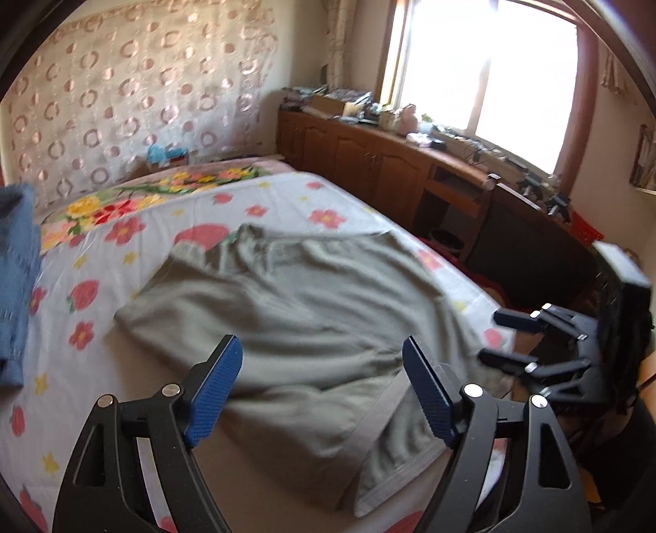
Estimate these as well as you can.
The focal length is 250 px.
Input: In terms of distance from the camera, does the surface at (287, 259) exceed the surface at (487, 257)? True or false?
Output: False
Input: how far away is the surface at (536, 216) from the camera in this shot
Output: 508 millimeters
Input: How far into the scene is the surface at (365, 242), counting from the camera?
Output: 342 millimeters
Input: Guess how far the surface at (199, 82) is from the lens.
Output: 1398 millimeters
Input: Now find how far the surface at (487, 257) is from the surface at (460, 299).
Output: 570 millimeters
